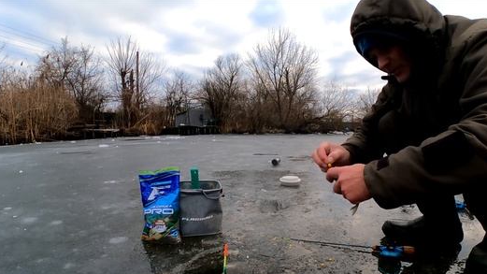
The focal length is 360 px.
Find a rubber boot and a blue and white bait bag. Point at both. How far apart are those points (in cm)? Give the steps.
Rubber boot: at (428, 225), depth ≈ 122.2 cm
Blue and white bait bag: at (161, 205), depth ≈ 121.9 cm
Difference across the image ≈ 90.5 cm
Depth difference = 122.2 - 121.9 = 0.3 cm
Total distance = √(difference across the image² + depth difference²) = √(90.5² + 0.3²) = 90.5 cm
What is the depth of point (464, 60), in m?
0.818
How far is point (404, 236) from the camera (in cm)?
126.7
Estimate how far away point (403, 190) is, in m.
0.745
